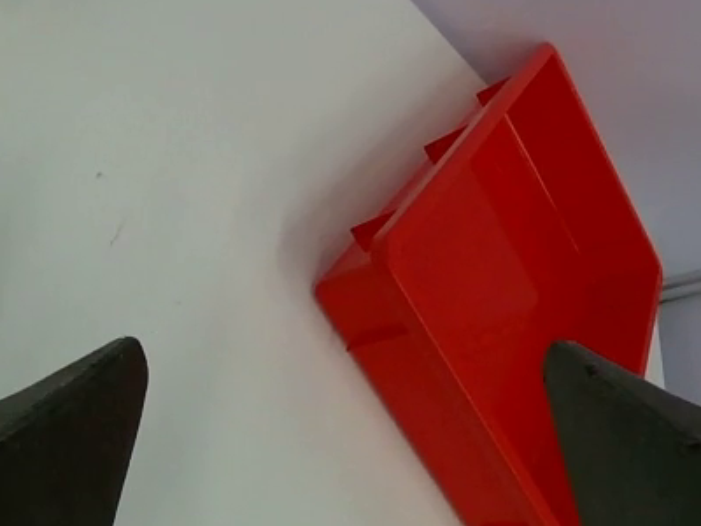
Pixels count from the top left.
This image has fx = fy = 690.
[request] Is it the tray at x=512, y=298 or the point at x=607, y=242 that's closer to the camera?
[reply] The tray at x=512, y=298 is the nearer one.
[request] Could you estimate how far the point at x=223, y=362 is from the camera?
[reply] Maybe 36.8 cm.
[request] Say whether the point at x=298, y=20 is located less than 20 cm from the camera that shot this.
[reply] Nope.
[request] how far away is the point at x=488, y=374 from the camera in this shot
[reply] It's 56.2 cm away.
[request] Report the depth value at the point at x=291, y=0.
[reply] Roughly 50.6 cm.
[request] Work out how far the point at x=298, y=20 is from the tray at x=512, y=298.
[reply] Roughly 31.1 cm in a straight line.
